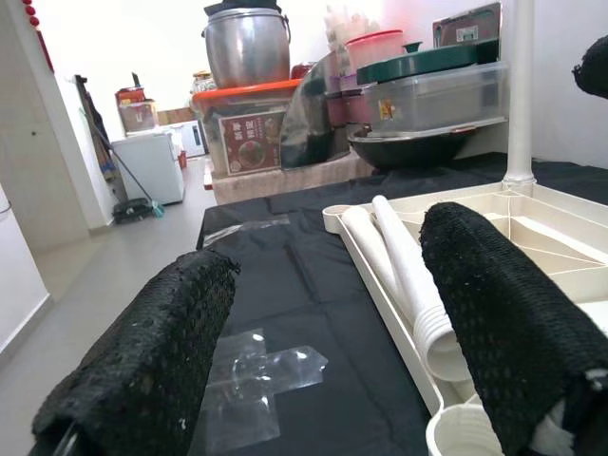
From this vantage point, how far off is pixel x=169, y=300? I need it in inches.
2.8 inches

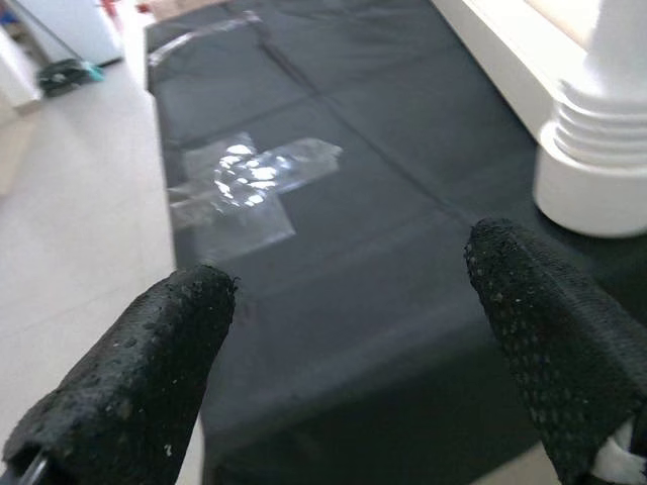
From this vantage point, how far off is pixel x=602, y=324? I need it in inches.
2.4 inches

